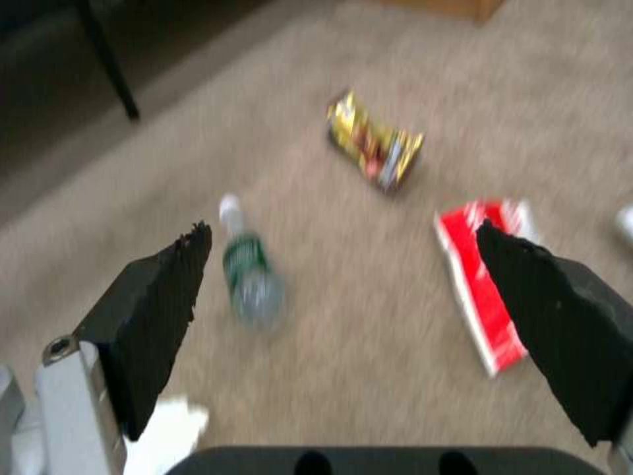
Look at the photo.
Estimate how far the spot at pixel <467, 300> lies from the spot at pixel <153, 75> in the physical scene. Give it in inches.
Roughly 30.0in.
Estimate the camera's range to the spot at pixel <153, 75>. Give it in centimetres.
The spot at pixel <153, 75> sits about 74.5cm away.
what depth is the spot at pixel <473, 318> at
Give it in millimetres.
That's 321mm.
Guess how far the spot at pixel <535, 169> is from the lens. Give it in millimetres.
It's about 422mm away.
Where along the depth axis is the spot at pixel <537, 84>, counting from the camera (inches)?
I'd say 20.3in.
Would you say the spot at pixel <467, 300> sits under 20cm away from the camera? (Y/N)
N
